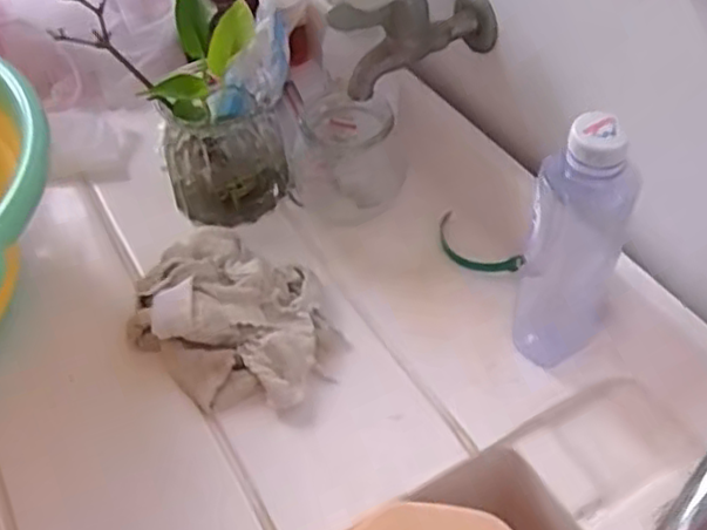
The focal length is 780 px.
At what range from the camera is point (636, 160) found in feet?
1.825

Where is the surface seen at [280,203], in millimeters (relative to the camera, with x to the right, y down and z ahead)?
(-61, -52, 657)

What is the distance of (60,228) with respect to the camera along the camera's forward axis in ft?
2.216

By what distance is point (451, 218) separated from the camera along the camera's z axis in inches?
25.07

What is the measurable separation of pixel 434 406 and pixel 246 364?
0.131 meters

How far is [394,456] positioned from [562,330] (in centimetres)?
15.4

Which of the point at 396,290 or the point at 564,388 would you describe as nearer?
the point at 564,388

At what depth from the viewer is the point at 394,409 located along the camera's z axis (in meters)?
0.526

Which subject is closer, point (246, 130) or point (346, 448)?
point (346, 448)

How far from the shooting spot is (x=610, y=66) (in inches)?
20.70

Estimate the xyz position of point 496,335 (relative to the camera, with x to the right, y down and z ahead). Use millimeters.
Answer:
(104, 51, 563)

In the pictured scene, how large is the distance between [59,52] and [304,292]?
366 mm

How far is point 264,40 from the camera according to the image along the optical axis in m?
0.609

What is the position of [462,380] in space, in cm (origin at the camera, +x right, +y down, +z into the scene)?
(7.6, 8.1, 54.5)

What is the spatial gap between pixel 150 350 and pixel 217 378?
0.206 ft

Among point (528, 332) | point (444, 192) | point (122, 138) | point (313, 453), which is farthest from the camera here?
point (122, 138)

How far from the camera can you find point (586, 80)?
21.26 inches

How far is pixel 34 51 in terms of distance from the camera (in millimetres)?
732

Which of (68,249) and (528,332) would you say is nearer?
(528,332)

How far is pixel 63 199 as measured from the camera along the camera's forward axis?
0.687m

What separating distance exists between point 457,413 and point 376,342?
0.251 feet

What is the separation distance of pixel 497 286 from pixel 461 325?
43 millimetres

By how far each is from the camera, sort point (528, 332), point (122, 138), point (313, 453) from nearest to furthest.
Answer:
point (313, 453) → point (528, 332) → point (122, 138)
